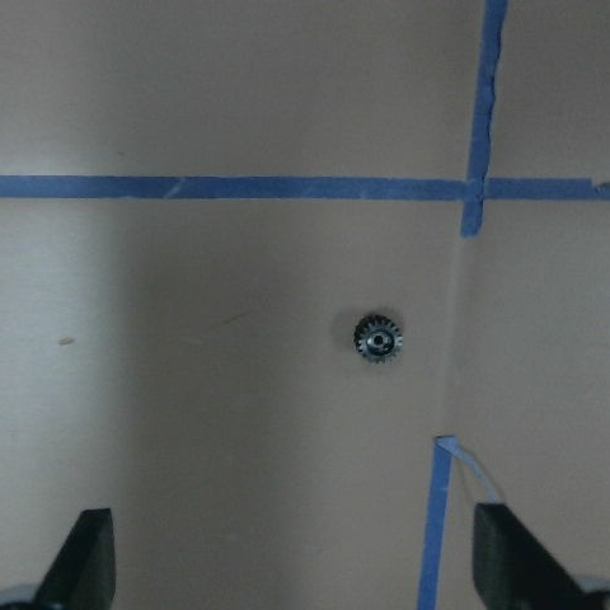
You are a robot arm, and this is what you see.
[INFO] TCP vertical move in camera frame for the tiny black toothed bearing gear: up
[INFO] the tiny black toothed bearing gear approach depth from the fingertips (millimetres): 130
[INFO] the tiny black toothed bearing gear lateral displacement from the jaws (millimetres; use signs: + is left): -51
